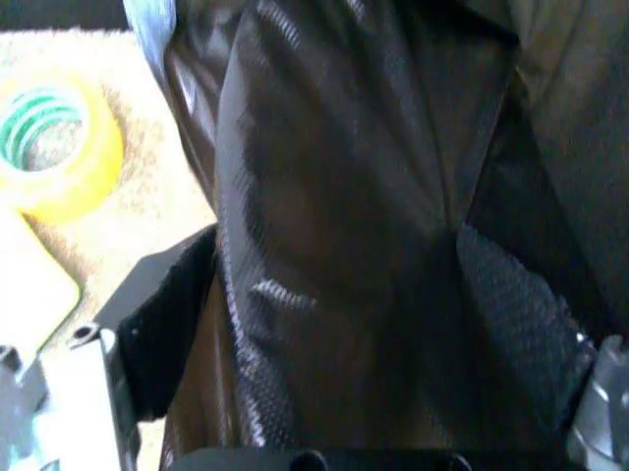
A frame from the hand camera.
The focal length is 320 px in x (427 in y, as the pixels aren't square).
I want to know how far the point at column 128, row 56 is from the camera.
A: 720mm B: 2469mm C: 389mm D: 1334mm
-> C: 389mm
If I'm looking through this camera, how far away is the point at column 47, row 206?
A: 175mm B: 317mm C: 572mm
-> B: 317mm
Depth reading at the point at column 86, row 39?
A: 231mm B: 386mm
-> B: 386mm
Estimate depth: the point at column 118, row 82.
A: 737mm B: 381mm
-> B: 381mm
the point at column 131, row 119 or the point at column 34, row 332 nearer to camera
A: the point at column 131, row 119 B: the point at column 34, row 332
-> B: the point at column 34, row 332
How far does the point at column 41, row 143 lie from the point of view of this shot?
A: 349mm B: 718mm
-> A: 349mm
